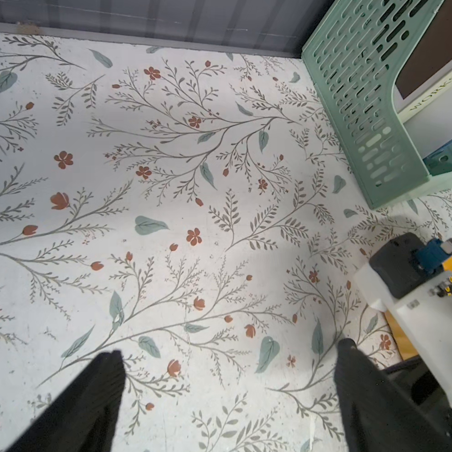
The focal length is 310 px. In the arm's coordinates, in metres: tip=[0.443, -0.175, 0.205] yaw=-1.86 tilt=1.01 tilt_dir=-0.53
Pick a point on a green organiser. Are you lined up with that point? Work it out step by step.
Green organiser: at (358, 48)
Spot straight below the gripper: (146, 367)
Offset right in the picture ≈ 0.211 m
Offset up in the picture ≈ 0.329 m
Picture right, in the arm's axes = (cos(yaw), sin(yaw)) = (cos(-1.86), sin(-1.86)) = (-0.285, -0.958)
Picture up, in the arm's axes = (-sin(yaw), cos(yaw)) = (0.958, -0.285)
Move = offset right · picture right + offset up · picture up = 0.211 · (-0.285, -0.958) + 0.329 · (0.958, -0.285) = (0.255, -0.296) m
Goal = tip + move = (0.443, -0.175) + (0.255, -0.296) = (0.698, -0.471) m
Distance to move = √(0.255² + (-0.296)²) = 0.391 m
Lined up (within 0.02 m)? 0.391 ≥ 0.02, so no
